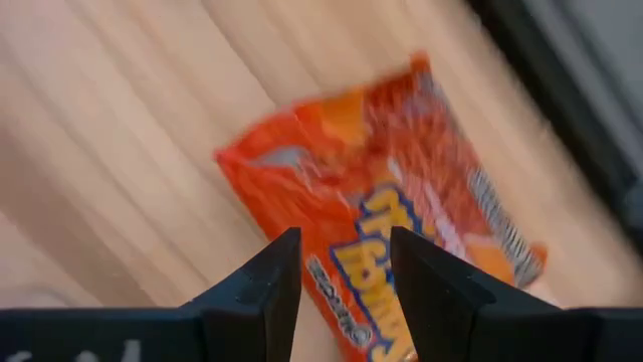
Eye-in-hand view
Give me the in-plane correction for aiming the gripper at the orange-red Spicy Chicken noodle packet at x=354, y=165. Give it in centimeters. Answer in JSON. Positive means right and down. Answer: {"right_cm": 0.6, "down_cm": -0.7}
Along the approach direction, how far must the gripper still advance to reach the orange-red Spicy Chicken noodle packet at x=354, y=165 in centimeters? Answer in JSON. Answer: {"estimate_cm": 6.0}
